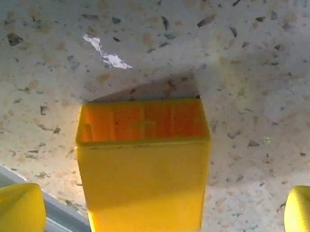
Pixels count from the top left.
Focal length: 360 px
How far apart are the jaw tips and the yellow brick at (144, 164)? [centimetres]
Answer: 1.3
